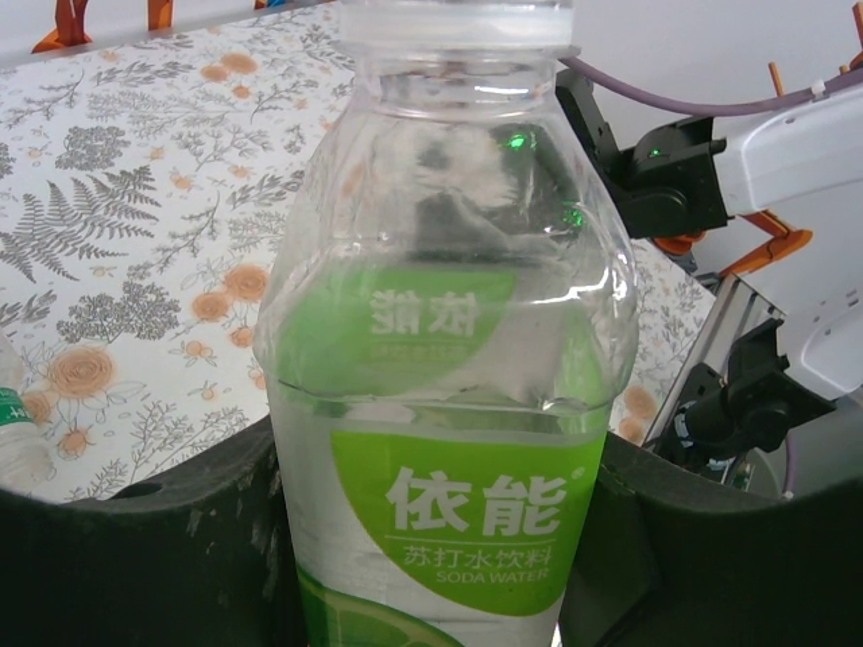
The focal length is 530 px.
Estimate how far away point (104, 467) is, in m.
0.354
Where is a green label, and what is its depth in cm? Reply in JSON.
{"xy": [480, 519], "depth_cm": 8.3}
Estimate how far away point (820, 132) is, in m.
0.303
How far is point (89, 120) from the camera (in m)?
0.509
